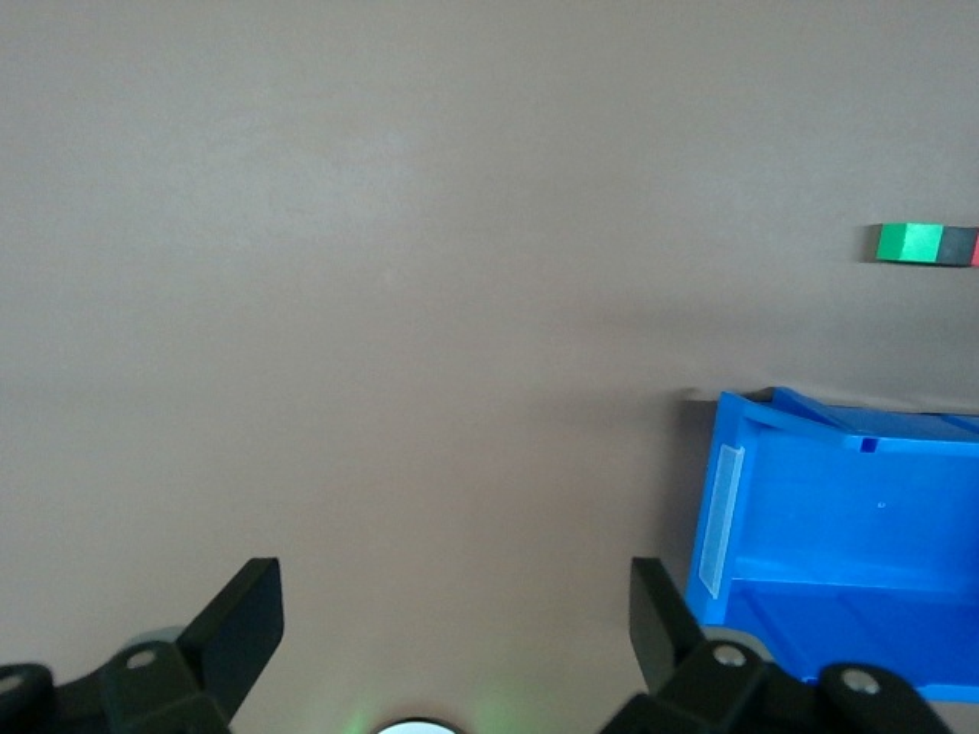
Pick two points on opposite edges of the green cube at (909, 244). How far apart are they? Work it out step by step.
Real size: about 3.5 cm
Edge pixels: (908, 262), (911, 224)
Size in pixels = sqrt((911 - 908)^2 + (262 - 224)^2) = 38 px
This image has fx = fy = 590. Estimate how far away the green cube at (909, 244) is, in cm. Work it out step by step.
Distance from the camera = focal length * real size / size in pixels = 590 * 3.5 / 38 = 54.3 cm
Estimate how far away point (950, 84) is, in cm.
54.6
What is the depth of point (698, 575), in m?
0.628
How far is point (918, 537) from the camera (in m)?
0.655
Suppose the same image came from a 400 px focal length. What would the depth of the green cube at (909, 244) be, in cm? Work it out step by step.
Distance from the camera = focal length * real size / size in pixels = 400 * 3.5 / 38 = 36.8 cm
